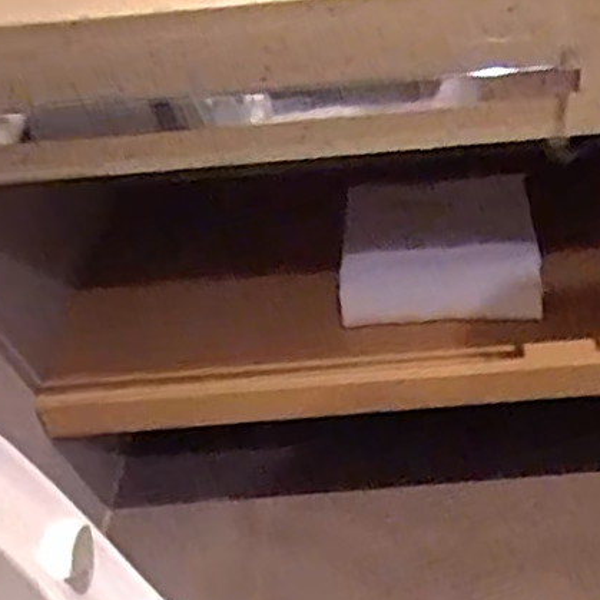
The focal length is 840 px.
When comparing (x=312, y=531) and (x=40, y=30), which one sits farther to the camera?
(x=312, y=531)

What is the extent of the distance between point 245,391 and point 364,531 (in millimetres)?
309

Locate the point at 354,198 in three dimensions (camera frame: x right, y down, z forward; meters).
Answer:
(0.086, -0.156, 1.308)

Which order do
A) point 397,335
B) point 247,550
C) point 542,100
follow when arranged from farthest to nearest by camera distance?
1. point 247,550
2. point 397,335
3. point 542,100

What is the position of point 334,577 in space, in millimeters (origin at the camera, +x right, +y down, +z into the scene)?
(50, 406, 1210)

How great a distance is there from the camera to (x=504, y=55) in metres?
0.774

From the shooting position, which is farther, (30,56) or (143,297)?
(143,297)

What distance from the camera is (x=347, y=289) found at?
118.1 centimetres

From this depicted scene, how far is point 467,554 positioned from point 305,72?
76.4 centimetres

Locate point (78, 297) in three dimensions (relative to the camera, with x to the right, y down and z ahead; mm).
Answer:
(-325, -2, 1299)

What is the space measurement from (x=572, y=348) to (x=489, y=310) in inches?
4.97

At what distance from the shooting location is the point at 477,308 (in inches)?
44.95

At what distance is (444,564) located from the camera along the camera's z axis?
1210 mm

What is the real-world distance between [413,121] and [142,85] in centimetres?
24.9

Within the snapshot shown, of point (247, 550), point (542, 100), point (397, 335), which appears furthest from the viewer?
point (247, 550)

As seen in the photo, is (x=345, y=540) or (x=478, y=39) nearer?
(x=478, y=39)

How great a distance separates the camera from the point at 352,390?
1107 millimetres

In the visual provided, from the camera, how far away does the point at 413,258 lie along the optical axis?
3.894 ft

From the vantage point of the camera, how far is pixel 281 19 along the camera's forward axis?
2.497 feet

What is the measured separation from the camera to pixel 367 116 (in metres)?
0.776

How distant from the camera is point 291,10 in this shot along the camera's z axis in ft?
2.489

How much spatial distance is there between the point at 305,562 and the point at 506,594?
0.989ft

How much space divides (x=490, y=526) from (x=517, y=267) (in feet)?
1.291
